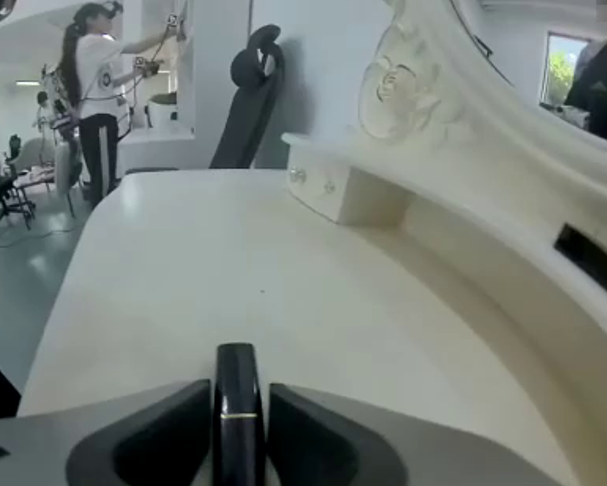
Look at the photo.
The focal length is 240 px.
* **farther one between the spot at (271, 368) and the black lipstick tube:** spot at (271, 368)
* **distance camera to the spot at (289, 228) (millimetres):** 281
